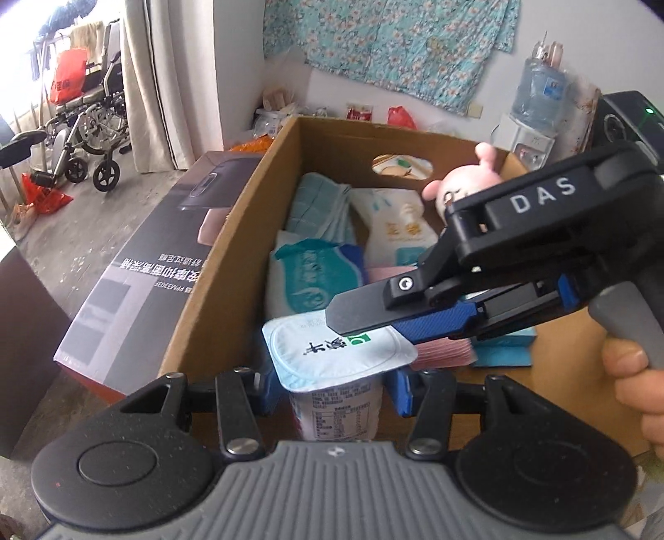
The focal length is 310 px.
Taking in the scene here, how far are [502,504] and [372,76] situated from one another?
182.0cm

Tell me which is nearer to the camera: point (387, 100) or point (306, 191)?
point (306, 191)

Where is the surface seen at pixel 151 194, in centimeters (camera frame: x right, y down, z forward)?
(-83.3, -40.5, 118.5)

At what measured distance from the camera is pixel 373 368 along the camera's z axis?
12.5cm

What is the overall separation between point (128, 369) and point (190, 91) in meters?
1.326

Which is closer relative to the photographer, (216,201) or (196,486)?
(196,486)

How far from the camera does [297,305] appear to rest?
24.1cm

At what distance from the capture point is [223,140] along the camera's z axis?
128.7 centimetres

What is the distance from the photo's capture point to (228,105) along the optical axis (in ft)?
4.026

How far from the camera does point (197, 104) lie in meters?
1.138

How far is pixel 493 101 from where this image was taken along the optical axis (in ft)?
4.494

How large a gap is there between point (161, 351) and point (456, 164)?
0.425 metres

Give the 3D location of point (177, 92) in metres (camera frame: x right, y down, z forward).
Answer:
(-0.697, -0.846, 1.050)

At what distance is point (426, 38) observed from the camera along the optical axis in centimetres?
119.4

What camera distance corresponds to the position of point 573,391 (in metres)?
0.177

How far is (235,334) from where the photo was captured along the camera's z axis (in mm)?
201

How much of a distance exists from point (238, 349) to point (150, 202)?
4.125 ft

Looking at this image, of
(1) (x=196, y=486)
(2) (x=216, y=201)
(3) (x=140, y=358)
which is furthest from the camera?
(2) (x=216, y=201)

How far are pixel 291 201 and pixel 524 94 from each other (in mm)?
1591

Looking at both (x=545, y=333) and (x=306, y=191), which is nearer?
(x=545, y=333)

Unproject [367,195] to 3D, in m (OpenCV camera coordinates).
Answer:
(0.038, -0.108, 0.369)

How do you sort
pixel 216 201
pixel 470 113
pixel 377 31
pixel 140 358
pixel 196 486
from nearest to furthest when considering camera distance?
pixel 196 486
pixel 140 358
pixel 216 201
pixel 377 31
pixel 470 113

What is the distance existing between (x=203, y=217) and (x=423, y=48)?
1.538 metres
